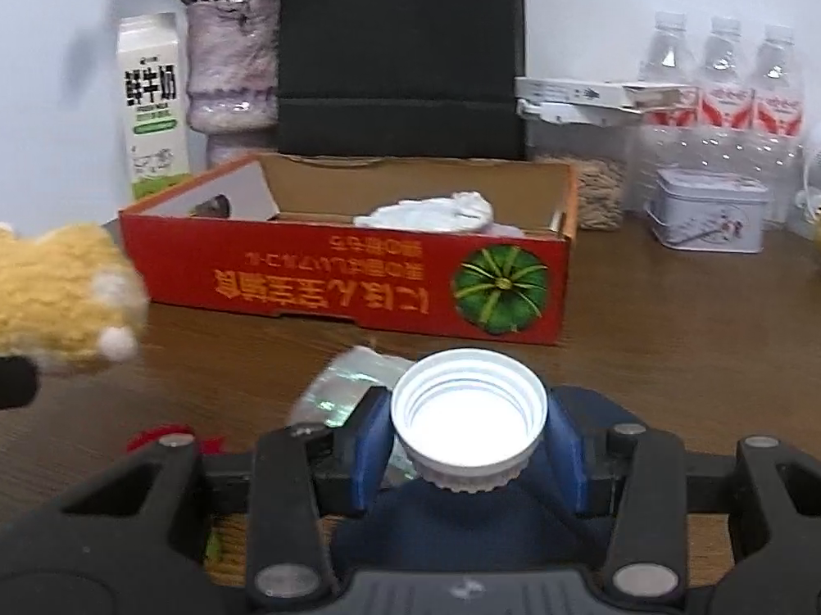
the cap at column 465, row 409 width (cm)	3.2
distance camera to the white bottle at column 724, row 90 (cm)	58.1
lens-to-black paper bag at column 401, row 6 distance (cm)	55.4
